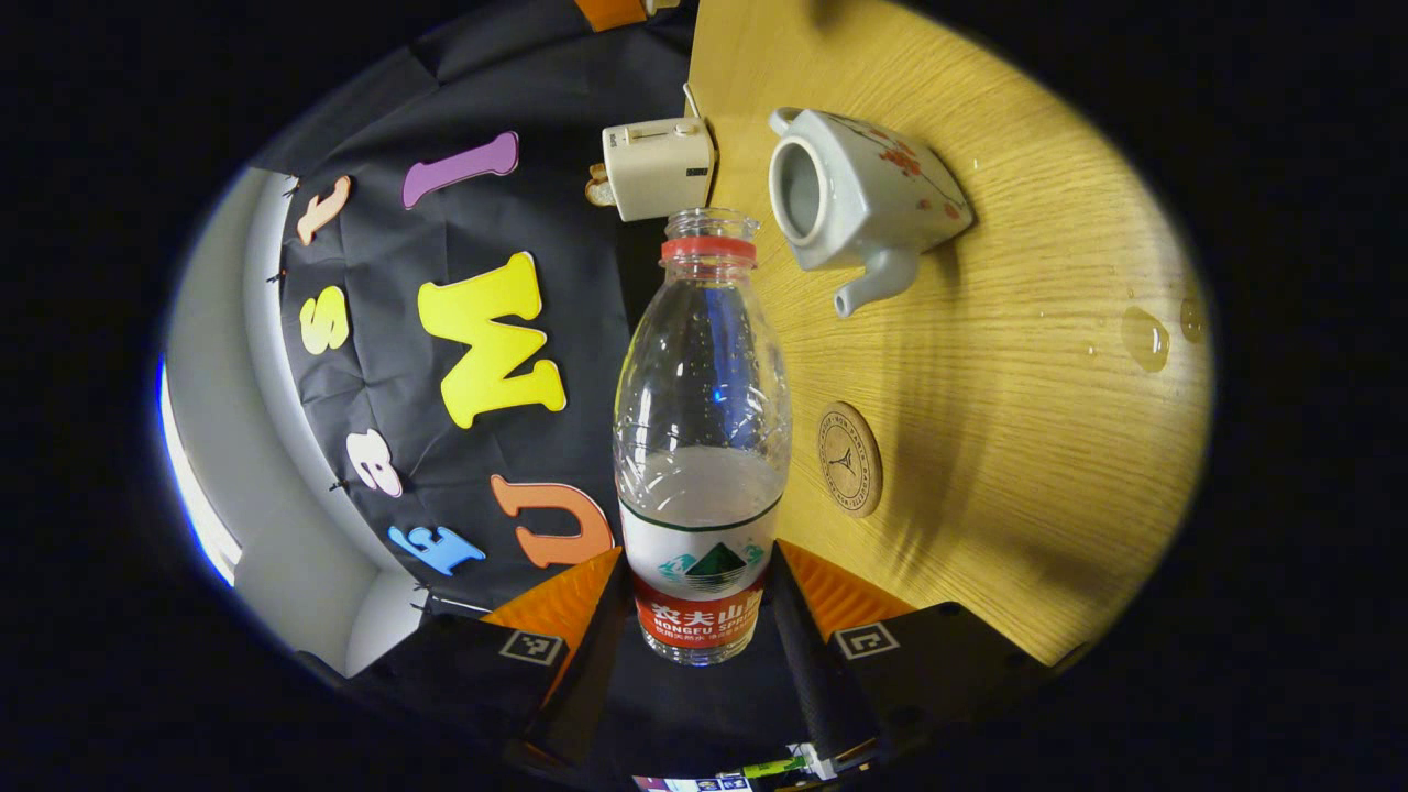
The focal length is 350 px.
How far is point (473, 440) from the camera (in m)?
0.57
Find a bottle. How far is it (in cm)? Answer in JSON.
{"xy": [701, 438], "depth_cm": 9.2}
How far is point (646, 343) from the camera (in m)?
0.10
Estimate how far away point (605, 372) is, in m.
0.54
